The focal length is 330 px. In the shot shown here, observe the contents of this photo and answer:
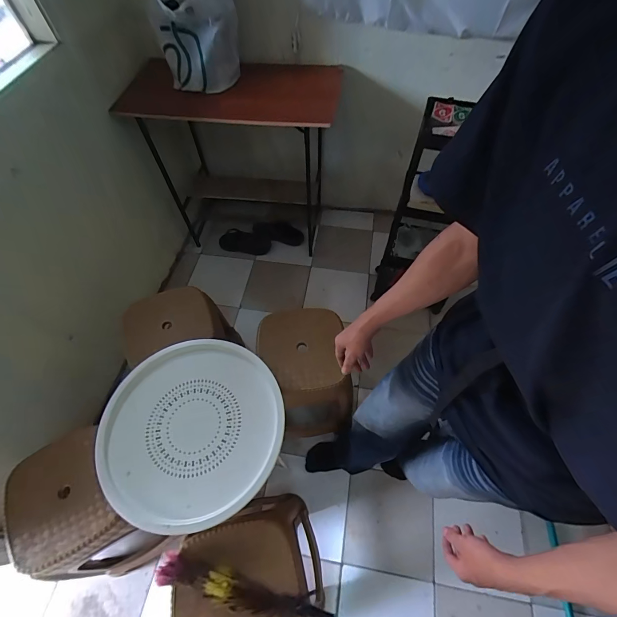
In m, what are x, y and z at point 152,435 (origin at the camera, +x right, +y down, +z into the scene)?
(-0.380, 0.308, 0.809)

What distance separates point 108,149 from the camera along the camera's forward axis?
114.7cm

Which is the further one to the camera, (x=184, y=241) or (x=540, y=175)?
(x=184, y=241)

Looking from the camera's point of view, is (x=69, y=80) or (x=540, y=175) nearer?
(x=540, y=175)

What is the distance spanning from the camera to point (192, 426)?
0.825m

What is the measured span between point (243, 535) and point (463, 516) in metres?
0.808

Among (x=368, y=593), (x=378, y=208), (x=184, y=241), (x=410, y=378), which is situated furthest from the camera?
(x=378, y=208)

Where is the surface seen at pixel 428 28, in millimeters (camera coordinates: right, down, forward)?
(414, -967, 1148)

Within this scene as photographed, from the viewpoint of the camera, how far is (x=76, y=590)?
3.334 feet

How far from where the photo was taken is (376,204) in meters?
1.793

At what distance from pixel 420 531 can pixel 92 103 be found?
171.7 cm

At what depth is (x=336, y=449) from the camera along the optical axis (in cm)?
120.6

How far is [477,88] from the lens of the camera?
4.077 feet

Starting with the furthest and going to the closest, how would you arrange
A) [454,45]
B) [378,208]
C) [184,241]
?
[378,208] > [184,241] > [454,45]

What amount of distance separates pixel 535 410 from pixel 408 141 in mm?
1548

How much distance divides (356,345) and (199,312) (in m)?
0.606

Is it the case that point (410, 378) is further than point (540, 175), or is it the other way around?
point (410, 378)

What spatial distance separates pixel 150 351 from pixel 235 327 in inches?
20.63

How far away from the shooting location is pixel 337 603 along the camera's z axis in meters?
1.003

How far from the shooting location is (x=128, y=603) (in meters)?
1.002

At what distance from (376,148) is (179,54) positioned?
91.0cm

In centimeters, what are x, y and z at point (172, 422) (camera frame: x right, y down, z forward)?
(-34.0, 28.4, 82.9)

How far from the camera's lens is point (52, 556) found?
0.723 m
